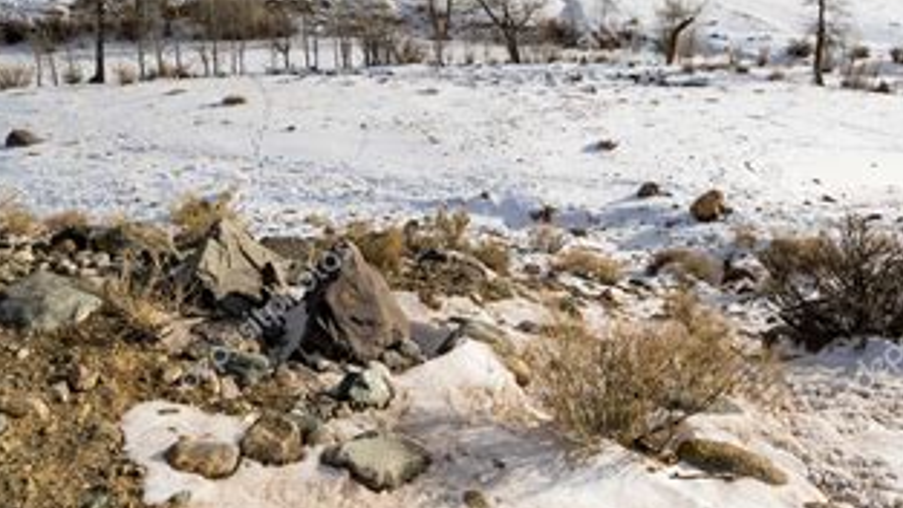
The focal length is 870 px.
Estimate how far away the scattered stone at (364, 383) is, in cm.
441.4
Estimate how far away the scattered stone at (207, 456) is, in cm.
360.9
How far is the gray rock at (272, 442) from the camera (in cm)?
379.7
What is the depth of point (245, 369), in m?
4.50
